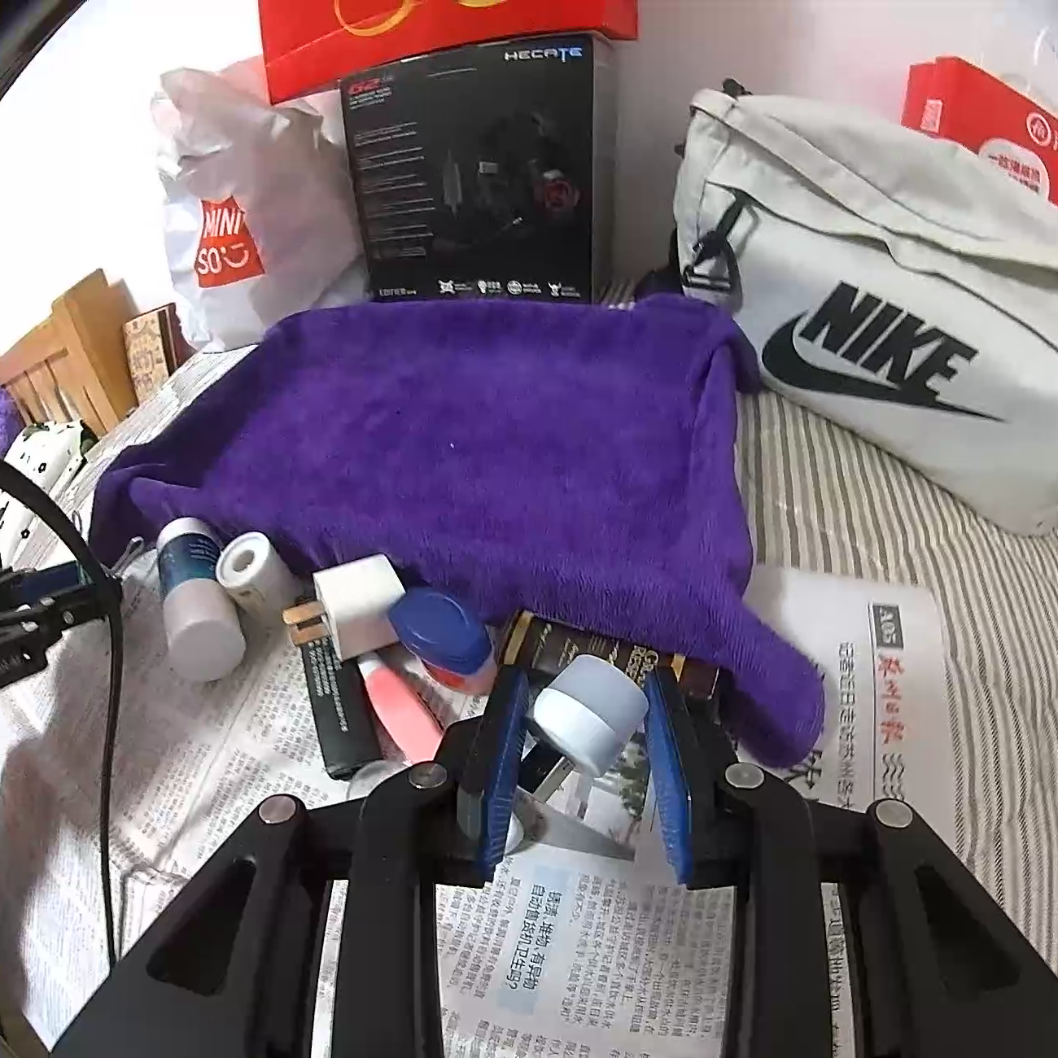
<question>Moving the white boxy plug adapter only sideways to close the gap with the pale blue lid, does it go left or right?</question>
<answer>Right</answer>
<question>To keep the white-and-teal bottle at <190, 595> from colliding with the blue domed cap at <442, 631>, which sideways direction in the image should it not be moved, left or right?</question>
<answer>Right</answer>
